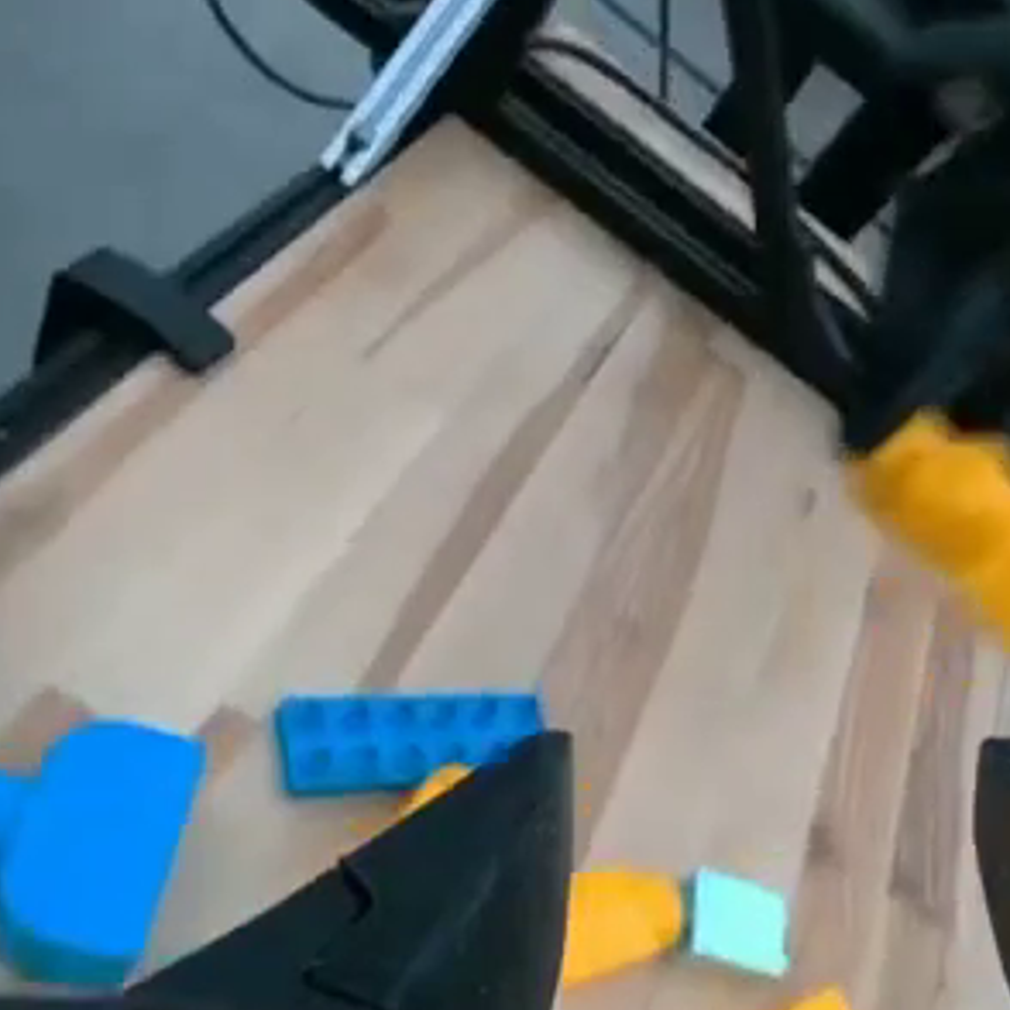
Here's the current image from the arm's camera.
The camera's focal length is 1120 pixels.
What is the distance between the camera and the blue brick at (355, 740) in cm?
Approx. 36.5 centimeters.
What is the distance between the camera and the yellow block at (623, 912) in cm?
Approx. 36.2 centimeters.
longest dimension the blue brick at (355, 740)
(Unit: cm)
Approx. 9.3 centimeters.
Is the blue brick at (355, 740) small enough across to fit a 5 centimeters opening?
Yep.
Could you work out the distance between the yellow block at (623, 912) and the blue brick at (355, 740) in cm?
Approx. 10.4 centimeters.
